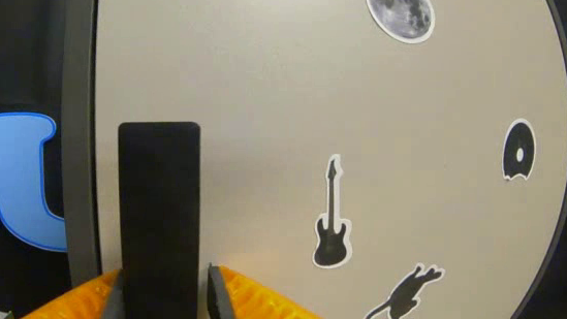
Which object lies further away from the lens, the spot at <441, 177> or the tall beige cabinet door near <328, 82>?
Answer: spot at <441, 177>
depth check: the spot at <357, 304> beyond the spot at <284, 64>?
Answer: yes
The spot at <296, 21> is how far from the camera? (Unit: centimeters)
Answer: 15.6
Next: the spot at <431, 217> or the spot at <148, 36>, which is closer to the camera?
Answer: spot at <148, 36>
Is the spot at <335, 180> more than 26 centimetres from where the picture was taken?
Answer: no
